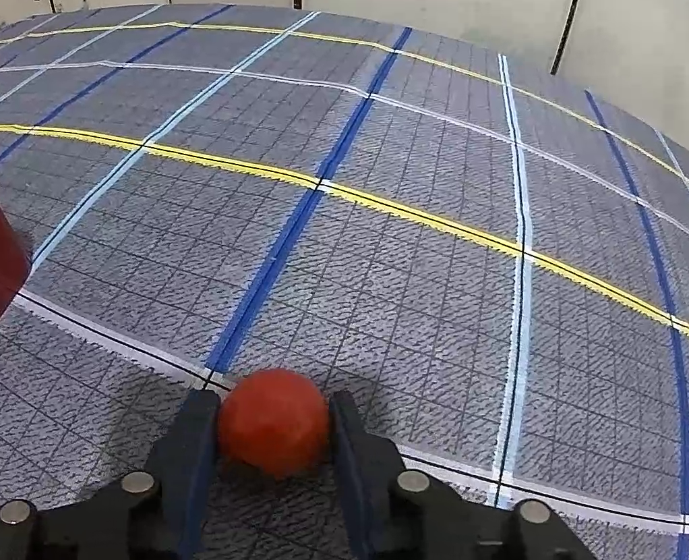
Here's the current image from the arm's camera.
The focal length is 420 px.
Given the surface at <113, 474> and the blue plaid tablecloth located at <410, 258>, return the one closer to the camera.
surface at <113, 474>
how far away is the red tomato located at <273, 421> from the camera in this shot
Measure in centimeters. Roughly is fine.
10
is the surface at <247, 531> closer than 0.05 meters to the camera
no
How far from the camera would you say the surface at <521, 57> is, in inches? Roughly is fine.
25
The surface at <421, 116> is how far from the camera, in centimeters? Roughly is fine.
25
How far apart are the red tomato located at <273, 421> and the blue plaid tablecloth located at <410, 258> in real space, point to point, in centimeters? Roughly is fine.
10
